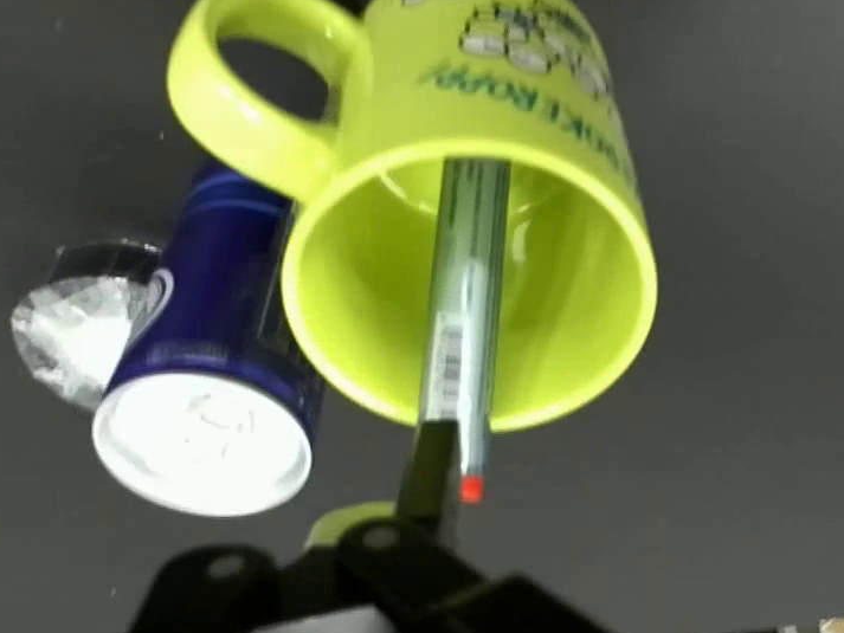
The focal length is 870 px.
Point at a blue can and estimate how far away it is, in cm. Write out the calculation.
Pixel: (204, 428)
Edges: (139, 313), (322, 390)
Span in the image = sqrt((322 - 139)^2 + (390 - 313)^2) = 199 px
Actual span ≈ 4.8 cm
Distance = focal length * actual span / span in the image = 870 * 4.8 / 199 = 21.0 cm
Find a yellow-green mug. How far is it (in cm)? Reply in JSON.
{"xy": [466, 73], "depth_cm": 19.0}
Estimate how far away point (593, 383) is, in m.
0.218
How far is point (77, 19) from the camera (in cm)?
24.9
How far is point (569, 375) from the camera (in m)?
0.224
